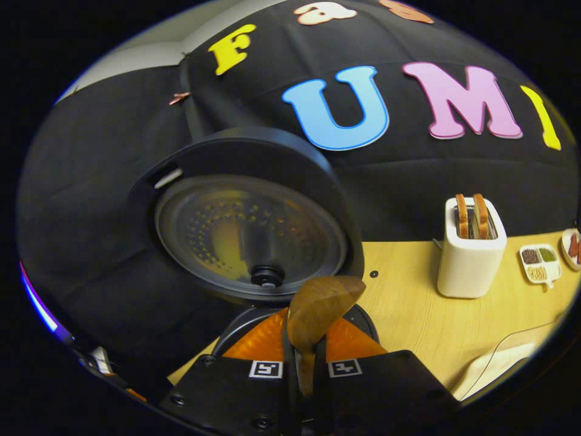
Question: Measure how much further back point <454, 142> is relative to point <279, 367>. Use centimetres. Tell me briefly.
Answer: Looks like 30.7 cm.

Question: How distant is point <158, 245> from point <363, 83> in centimetres? Answer in a sentence.
Answer: I get 67.3 cm.

Question: Please determine whether point <419, 313> is closer to the camera than point <158, 245>. Yes or no?
Answer: No.

Question: Please report the distance between the lens and point <363, 83>. Use centimetres. Tell me briefly.
Answer: 42.8 cm from the camera.

Question: I'd like the distance from the camera to point <411, 275>. Use centimetres. Tell me briefly.
Answer: 40.8 cm from the camera.

